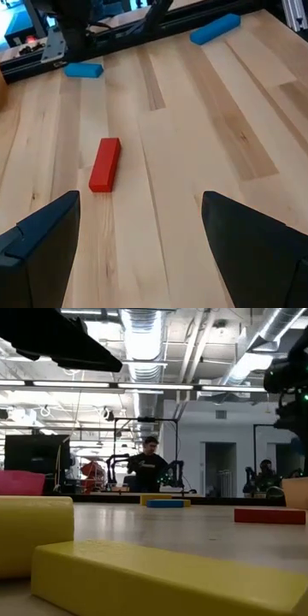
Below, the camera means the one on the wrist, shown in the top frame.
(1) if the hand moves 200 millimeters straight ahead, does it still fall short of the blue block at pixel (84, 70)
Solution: Yes
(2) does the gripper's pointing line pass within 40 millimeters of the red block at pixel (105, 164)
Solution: No
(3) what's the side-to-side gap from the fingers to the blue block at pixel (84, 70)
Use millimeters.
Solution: Best guess: 74 millimeters left.
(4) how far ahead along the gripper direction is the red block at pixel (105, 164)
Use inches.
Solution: About 8.3 inches, forward only.
